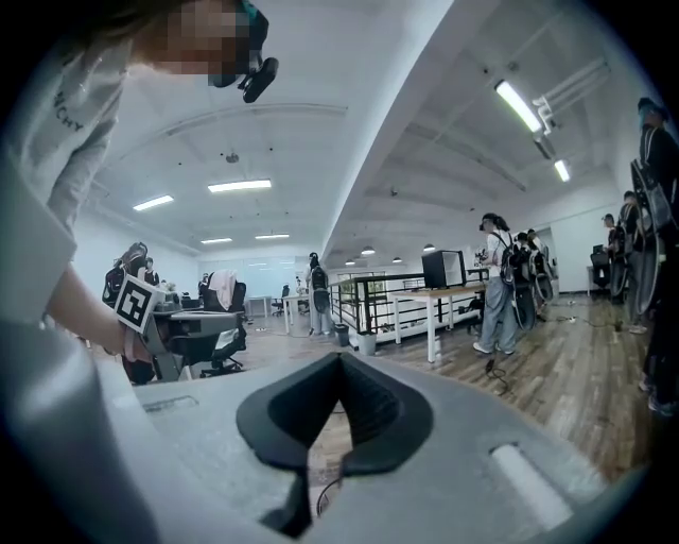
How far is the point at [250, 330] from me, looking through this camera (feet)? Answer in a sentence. It's roughly 11.1 feet from the lens.
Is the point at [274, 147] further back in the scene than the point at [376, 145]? Yes
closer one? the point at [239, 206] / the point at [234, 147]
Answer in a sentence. I'd say the point at [234, 147].
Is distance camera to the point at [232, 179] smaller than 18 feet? Yes
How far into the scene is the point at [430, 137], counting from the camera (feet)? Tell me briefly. Maybe 7.4 feet.
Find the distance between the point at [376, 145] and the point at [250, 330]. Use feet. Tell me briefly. Somewhere around 13.7 feet.
